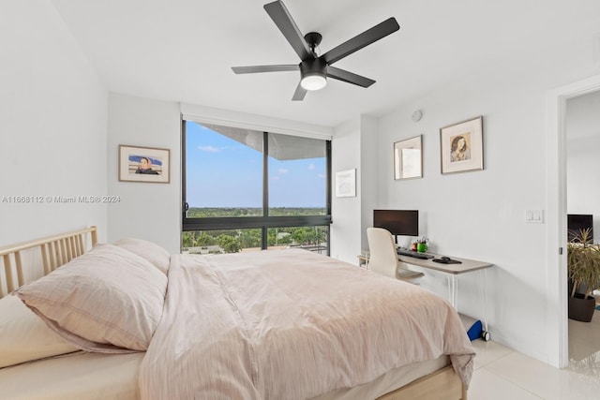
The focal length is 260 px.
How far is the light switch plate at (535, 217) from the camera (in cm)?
219.1
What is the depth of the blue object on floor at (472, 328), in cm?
246.9
